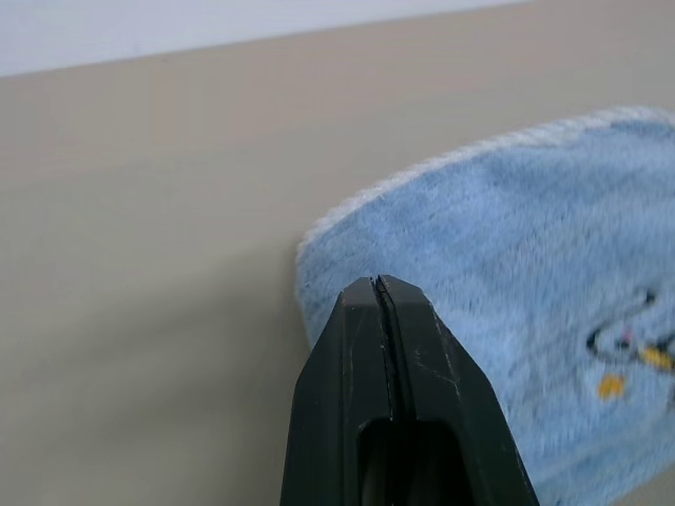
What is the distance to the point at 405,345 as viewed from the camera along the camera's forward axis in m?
0.069

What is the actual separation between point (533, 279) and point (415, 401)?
0.080 meters

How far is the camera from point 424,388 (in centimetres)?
6.3

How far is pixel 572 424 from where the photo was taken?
0.118 meters

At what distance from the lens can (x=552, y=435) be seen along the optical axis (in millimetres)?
115

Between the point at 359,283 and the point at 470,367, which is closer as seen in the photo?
the point at 470,367

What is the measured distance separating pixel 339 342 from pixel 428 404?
0.055 ft

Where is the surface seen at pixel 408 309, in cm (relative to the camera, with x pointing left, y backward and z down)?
(-1.3, -7.7, 1.0)

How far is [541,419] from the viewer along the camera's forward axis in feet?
0.378

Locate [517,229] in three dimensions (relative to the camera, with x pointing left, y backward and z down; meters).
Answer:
(-0.056, -0.129, -0.008)

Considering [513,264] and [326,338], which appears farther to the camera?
[513,264]

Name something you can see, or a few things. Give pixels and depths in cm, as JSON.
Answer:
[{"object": "cloth", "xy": [506, 296], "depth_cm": 12.4}]

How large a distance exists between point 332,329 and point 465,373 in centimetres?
2.3

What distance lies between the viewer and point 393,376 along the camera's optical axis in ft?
0.211

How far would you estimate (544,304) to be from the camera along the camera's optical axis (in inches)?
4.84

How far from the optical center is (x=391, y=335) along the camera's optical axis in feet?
0.233

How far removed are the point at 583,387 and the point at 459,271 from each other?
1.91 inches
